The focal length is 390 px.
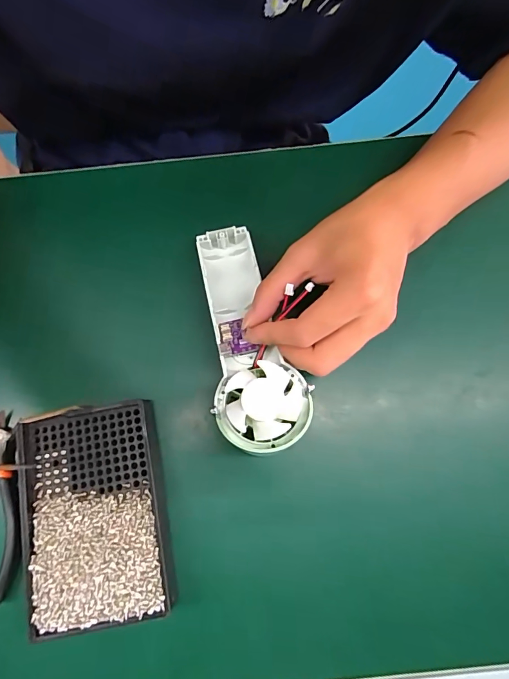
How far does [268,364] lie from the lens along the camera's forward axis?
252mm

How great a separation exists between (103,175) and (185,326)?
150 millimetres

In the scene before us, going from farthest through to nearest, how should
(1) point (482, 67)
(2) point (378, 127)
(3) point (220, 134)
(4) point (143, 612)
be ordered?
(2) point (378, 127) → (3) point (220, 134) → (1) point (482, 67) → (4) point (143, 612)

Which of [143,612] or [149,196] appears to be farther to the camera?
[149,196]

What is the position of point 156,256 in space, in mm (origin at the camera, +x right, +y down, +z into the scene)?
(-90, -76, 352)

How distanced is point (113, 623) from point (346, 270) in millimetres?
261

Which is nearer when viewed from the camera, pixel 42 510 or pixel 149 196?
pixel 42 510

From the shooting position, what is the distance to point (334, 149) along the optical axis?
34.2 cm

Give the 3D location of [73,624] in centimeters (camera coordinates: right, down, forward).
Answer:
(-11.3, 17.7, 23.7)

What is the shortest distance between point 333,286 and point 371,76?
0.231m

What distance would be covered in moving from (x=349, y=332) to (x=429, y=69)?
42.8 centimetres

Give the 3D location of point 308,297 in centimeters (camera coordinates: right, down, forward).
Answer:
(3.5, -2.8, 25.4)

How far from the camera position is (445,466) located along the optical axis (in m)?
0.448

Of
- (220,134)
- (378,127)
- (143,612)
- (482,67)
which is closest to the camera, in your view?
(143,612)

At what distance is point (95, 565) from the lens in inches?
9.59

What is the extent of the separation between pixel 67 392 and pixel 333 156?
0.313 metres

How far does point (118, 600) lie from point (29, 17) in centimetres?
36.5

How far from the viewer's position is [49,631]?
0.237 metres

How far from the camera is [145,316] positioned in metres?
0.354

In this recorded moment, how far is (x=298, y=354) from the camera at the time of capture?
0.850 ft

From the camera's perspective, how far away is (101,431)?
273 mm

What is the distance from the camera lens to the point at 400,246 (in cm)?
26.3

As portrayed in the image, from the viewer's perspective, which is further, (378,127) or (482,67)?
(378,127)
